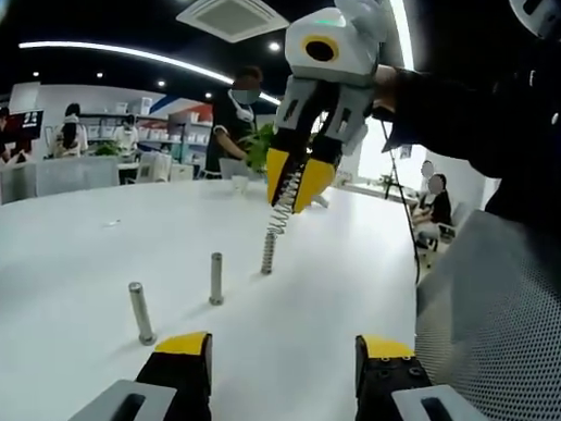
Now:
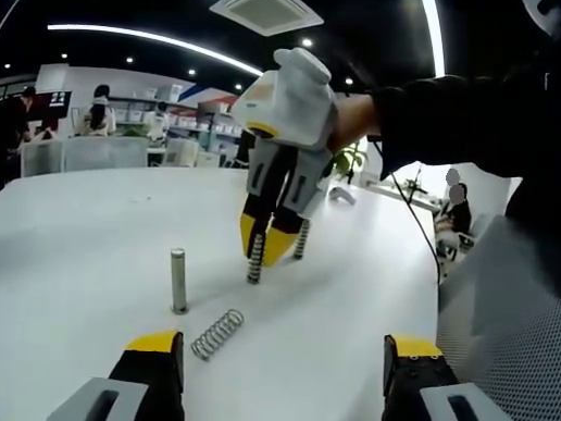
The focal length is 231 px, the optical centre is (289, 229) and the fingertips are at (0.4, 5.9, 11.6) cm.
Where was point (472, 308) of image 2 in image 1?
[452, 306]
